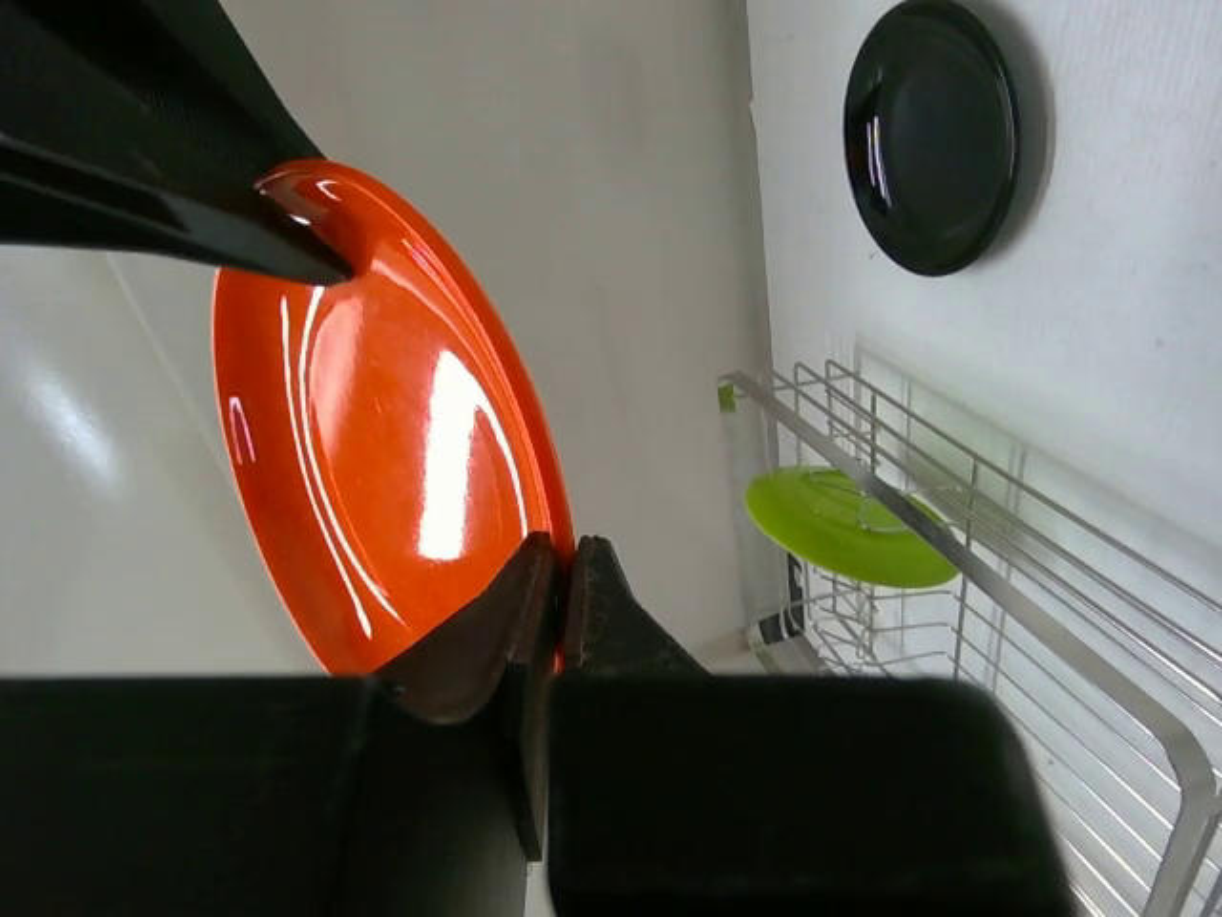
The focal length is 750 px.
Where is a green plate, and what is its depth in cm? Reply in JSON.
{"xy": [812, 511], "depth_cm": 49.9}
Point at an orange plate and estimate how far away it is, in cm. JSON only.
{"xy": [392, 453], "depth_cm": 20.1}
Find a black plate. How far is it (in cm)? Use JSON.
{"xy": [930, 113], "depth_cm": 42.3}
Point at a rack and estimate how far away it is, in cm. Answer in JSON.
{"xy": [1114, 635], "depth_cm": 41.8}
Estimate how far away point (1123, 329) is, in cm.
35.3
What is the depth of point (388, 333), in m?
0.186
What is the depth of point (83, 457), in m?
0.619
